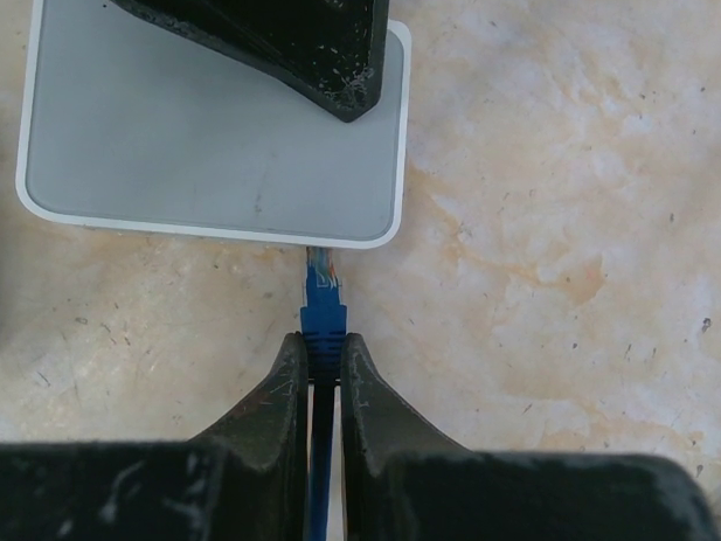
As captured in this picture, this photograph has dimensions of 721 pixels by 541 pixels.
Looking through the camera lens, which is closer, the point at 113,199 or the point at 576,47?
the point at 113,199

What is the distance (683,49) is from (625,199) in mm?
67

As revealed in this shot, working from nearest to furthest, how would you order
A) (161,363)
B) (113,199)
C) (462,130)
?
(113,199)
(161,363)
(462,130)

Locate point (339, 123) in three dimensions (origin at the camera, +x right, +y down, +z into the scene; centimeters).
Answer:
(-0.6, -4.2, 14.6)

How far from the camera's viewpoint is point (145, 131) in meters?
0.134

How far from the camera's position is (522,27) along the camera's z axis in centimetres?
18.7

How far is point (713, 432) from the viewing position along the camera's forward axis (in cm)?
20.0

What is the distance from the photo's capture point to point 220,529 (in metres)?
0.031

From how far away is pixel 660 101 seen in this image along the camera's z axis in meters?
0.200

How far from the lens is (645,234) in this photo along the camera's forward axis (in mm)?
196

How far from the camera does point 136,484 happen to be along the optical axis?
3.2cm

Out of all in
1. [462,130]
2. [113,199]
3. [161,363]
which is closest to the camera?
[113,199]

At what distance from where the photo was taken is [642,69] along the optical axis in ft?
0.651

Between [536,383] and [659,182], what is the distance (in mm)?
93

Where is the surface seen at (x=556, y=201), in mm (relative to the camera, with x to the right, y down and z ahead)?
(72, -25, 187)

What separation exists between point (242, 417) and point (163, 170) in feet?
0.260

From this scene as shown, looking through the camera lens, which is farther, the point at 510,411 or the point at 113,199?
the point at 510,411

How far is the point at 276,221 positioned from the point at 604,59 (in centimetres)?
14.5

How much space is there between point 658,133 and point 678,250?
0.046 m

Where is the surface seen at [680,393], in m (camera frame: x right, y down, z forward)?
(0.123, 0.047, 0.197)

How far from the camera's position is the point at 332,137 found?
0.145 m

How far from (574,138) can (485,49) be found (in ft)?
0.152

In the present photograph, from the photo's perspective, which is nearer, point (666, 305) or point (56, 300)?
point (56, 300)
